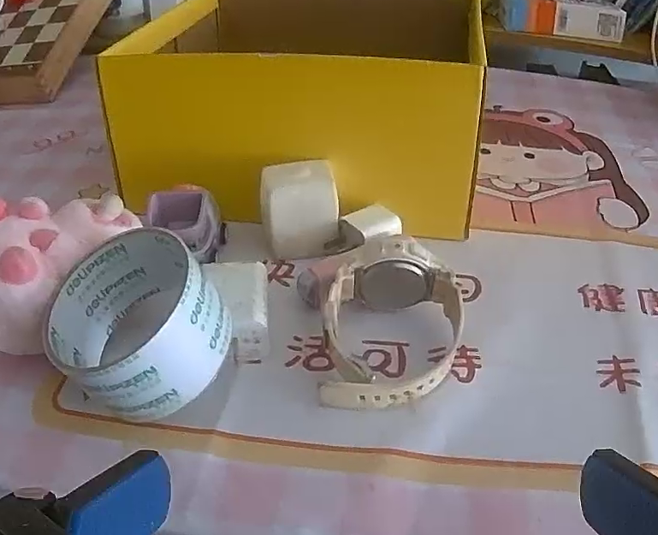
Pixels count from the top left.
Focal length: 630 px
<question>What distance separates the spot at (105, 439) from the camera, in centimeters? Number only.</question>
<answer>28.1</answer>
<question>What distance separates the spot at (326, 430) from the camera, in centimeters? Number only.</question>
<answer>28.4</answer>
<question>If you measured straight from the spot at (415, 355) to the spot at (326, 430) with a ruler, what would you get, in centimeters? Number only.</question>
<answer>6.7</answer>
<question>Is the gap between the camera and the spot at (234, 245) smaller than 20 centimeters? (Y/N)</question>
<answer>N</answer>
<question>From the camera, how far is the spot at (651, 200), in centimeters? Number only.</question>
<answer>44.9</answer>
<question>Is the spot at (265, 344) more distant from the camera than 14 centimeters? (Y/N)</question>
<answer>Y</answer>
